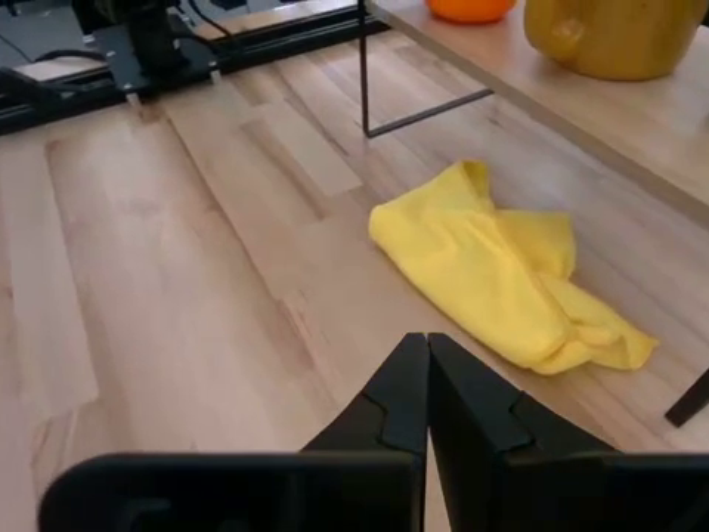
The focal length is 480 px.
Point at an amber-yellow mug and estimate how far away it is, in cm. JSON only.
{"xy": [615, 39], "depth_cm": 29.8}
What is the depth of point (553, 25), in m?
0.309
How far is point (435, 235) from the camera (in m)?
0.395
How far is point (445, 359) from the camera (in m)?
0.091
